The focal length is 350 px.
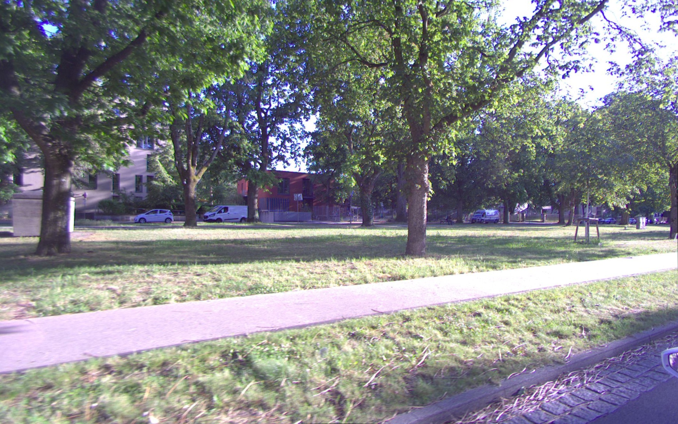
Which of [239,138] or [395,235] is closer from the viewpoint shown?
[395,235]

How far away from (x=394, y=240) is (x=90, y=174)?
47.0 metres

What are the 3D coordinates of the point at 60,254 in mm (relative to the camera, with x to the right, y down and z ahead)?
(-6297, 854, 7779)

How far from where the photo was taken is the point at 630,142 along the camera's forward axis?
20.5 meters

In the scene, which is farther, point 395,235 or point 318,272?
point 395,235

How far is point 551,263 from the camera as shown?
9.61 m

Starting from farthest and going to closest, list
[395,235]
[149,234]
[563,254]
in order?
[395,235] → [149,234] → [563,254]

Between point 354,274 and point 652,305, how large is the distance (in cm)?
501

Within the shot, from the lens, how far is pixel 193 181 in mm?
21801

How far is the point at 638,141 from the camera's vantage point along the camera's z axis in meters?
19.9

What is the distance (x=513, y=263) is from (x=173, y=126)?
18.8 m

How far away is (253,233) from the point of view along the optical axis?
16098 millimetres

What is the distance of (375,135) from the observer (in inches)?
382

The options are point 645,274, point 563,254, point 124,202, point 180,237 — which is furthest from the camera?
point 124,202

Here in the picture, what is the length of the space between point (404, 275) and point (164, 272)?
4.71 m

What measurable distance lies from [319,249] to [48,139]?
7.13 metres

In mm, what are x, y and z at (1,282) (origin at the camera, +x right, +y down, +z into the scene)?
(-5278, 1016, 5392)

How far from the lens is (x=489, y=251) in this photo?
1125cm

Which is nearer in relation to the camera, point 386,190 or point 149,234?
point 149,234

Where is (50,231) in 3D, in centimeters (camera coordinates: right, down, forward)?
(-668, 38, 799)

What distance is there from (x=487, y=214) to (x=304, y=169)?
33.7 metres

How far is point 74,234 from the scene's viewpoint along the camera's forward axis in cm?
1293

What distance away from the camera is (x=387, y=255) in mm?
9272
